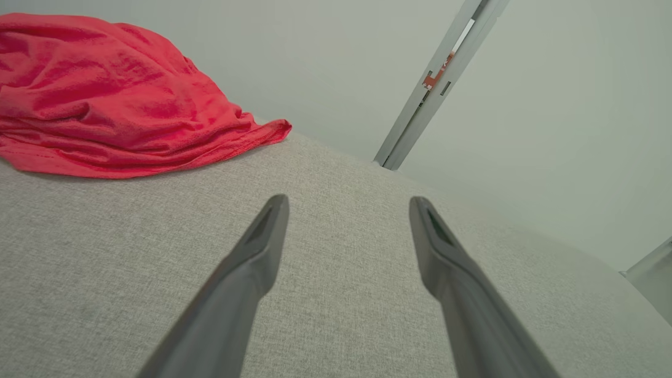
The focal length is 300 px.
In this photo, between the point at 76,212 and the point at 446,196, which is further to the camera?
the point at 446,196

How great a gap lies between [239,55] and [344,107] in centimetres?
26.4

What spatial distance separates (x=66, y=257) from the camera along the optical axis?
7.30 inches

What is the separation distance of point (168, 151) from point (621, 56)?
0.92 meters

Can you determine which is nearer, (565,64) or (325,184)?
(325,184)

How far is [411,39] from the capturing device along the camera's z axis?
64.1cm

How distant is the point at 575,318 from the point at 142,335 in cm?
45.7

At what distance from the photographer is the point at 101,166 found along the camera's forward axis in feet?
0.79

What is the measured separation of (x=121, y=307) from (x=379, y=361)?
17.3cm

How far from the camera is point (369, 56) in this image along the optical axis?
663 millimetres

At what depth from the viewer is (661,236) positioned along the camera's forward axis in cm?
91.8

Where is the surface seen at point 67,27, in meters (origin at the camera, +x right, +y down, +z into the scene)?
(-0.227, -0.136, 0.244)

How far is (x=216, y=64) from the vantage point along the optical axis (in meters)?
0.68

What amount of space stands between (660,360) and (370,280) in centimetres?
46.2

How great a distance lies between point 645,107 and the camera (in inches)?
27.61

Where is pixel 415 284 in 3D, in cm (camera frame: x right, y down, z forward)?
(7.6, 9.1, 28.7)

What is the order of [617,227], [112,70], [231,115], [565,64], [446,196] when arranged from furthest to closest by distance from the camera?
1. [617,227]
2. [565,64]
3. [446,196]
4. [231,115]
5. [112,70]

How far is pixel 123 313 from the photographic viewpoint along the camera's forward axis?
175 millimetres

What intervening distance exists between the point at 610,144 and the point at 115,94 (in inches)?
41.05

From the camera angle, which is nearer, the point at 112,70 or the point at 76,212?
the point at 76,212

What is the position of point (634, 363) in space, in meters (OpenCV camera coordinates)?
(0.368, 0.216, 0.345)

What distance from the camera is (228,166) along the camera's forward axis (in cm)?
31.4

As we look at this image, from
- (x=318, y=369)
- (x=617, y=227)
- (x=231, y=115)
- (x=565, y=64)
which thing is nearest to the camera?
(x=318, y=369)
